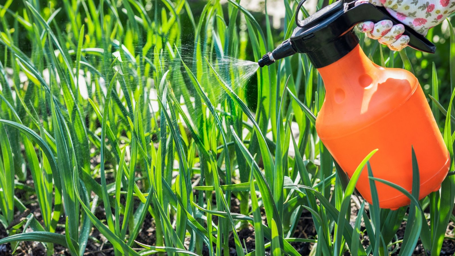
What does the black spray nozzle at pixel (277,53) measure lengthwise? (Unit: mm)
45 mm
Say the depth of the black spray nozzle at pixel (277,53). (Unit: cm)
73.4 cm
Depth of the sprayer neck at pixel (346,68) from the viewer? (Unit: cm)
71.4 cm
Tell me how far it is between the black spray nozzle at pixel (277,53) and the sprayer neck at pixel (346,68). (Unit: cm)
8.2 cm
